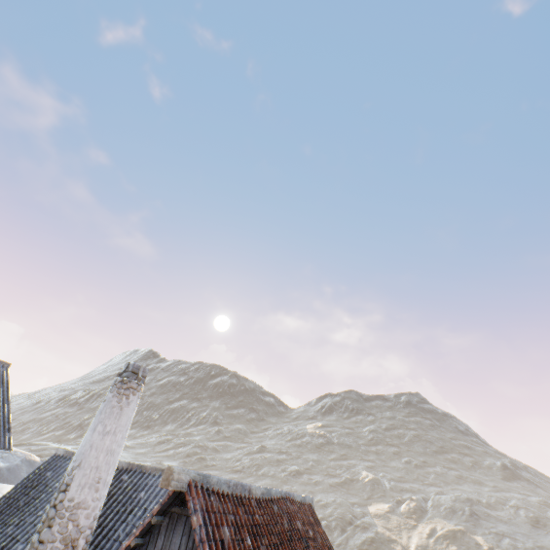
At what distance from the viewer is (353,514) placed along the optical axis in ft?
144

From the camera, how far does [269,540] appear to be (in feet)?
22.2

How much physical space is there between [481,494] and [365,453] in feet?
76.4

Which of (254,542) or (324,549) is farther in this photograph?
(324,549)

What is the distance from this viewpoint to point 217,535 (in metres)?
5.28

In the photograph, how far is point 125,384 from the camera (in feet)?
24.7

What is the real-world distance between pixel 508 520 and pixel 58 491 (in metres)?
63.5

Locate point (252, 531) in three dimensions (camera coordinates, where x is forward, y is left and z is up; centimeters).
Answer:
(645, 47, -535)

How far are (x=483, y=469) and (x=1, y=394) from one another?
297ft

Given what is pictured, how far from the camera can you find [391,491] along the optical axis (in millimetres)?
53093

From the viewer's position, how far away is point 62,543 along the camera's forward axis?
18.8 feet

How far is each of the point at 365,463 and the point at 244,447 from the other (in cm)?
2702

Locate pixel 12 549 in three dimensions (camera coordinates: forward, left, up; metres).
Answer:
(7.45, 6.33, -6.65)

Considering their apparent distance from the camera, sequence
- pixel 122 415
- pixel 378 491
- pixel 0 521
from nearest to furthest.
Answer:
pixel 122 415 < pixel 0 521 < pixel 378 491

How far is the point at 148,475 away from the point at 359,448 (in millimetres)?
78816

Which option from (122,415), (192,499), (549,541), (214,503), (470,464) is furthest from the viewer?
(470,464)

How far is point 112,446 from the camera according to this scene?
680 cm

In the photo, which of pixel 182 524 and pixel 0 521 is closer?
pixel 182 524

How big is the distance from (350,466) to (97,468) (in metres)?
69.7

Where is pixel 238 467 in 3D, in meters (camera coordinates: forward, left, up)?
(59.29, 6.90, -37.09)

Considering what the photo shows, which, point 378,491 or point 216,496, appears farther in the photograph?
point 378,491

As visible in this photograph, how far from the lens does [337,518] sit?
1650 inches

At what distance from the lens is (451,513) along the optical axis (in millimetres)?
45000
